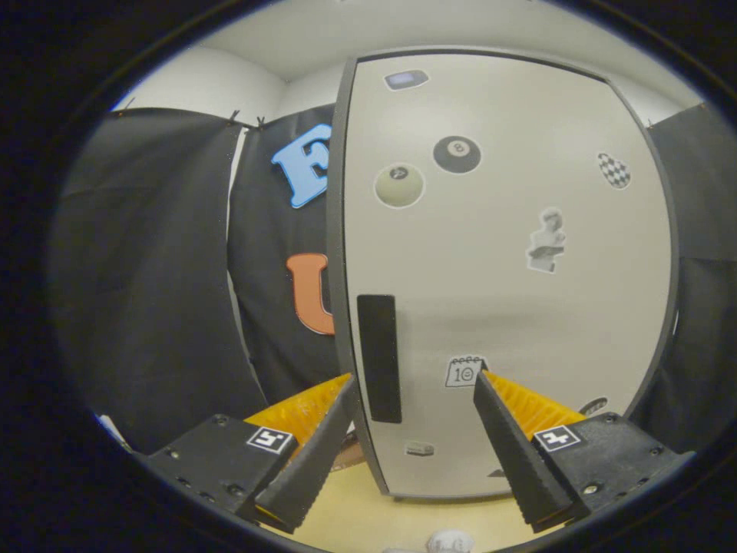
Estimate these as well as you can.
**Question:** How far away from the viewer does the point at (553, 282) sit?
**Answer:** Close to 17.8 centimeters.

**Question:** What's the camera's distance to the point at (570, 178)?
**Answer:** That's 16.0 centimeters.

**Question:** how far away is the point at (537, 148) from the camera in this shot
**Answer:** 16.7 centimeters, roughly.

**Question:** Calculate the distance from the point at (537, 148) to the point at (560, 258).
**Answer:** Around 12.3 centimeters.

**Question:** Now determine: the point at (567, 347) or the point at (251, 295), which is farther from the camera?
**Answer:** The more distant is the point at (251, 295).

